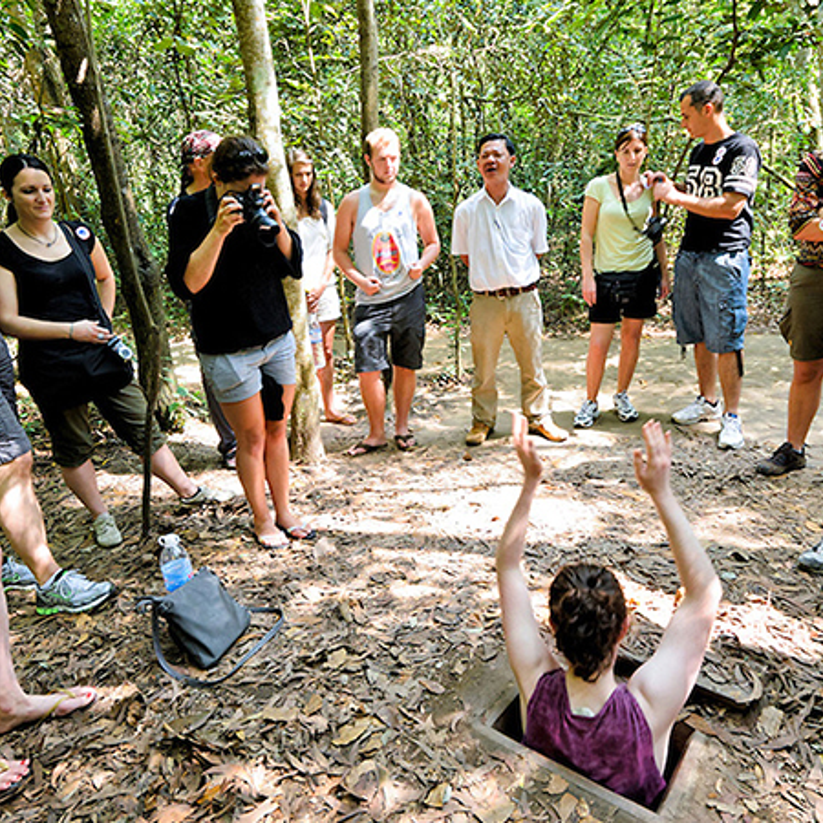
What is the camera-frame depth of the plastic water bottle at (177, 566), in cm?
300.8
